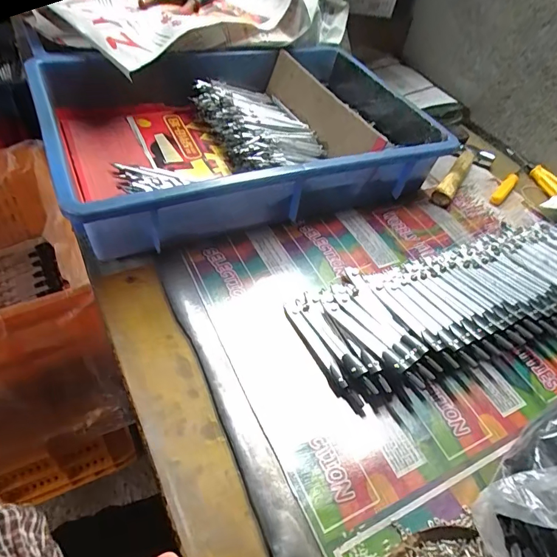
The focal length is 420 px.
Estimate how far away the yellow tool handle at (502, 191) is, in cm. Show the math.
Opposite edges: (516, 173), (492, 204)
Actual span ~ 5.3 cm
Span in pixels = sqrt((516 - 492)**2 + (204 - 173)**2) = 39 px
Depth = focal length * actual span / span in pixels = 420 * 5.3 / 39 = 57.1 cm
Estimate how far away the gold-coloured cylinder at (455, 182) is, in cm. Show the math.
Opposite edges: (471, 150), (436, 205)
Actual span ~ 8.8 cm
Span in pixels = sqrt((471 - 436)**2 + (205 - 150)**2) = 65 px
Depth = focal length * actual span / span in pixels = 420 * 8.8 / 65 = 56.9 cm
